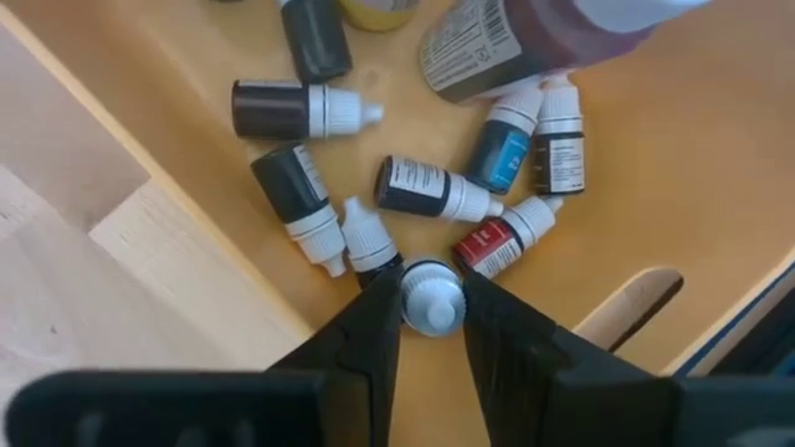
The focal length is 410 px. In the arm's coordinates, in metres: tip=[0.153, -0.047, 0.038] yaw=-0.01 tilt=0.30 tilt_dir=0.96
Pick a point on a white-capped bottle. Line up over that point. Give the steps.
White-capped bottle: at (431, 298)
Where the gripper would land: (436, 291)
Error right in the picture: about -0.005 m
Error up in the picture: about 0.002 m
Picture right, in the arm's axes = (cos(yaw), sin(yaw)) = (cos(-0.01), sin(-0.01)) = (1.000, -0.010)
Picture up, in the arm's axes = (-sin(yaw), cos(yaw)) = (0.010, 1.000)
Move = error right * picture right + error up * picture up = -0.005 * (1.000, -0.010) + 0.002 * (0.010, 1.000) = (-0.005, 0.002) m
New position = tip + move = (0.153, -0.047) + (-0.005, 0.002) = (0.148, -0.045) m
Distance to move = sqrt((-0.005)^2 + 0.002^2) = 0.005 m
Already lined up (within 0.02 m)? 0.005 < 0.02, so yes
